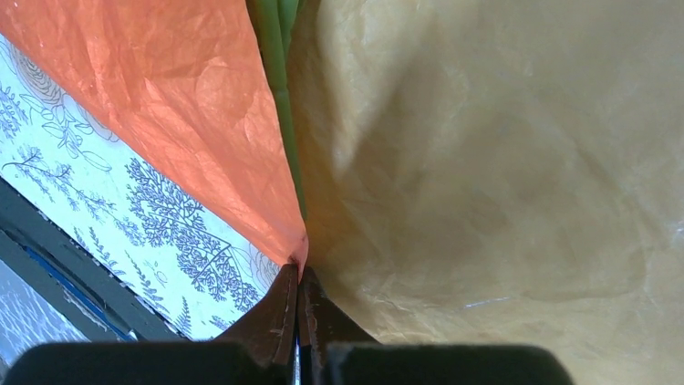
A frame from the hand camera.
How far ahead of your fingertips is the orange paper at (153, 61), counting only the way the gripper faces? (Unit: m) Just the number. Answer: 0.039
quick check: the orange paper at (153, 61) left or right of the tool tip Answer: left
